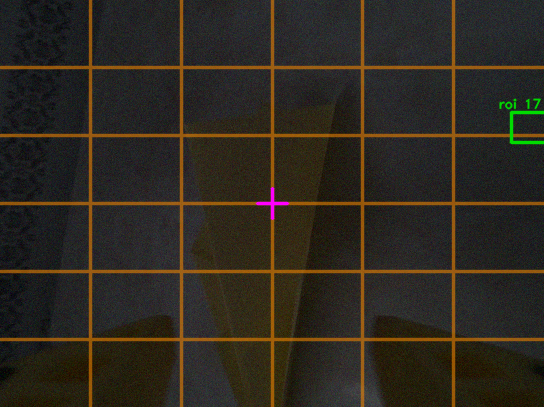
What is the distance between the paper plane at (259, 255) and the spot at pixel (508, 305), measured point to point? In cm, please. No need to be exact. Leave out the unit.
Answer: 10
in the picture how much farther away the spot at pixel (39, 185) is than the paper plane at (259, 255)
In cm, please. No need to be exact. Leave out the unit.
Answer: 43
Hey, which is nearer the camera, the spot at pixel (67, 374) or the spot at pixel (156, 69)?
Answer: spot at pixel (67, 374)
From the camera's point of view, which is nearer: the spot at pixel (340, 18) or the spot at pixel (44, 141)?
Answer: spot at pixel (340, 18)
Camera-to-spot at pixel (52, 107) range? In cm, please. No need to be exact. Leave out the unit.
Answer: 58
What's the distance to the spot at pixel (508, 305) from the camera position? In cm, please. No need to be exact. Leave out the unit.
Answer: 11
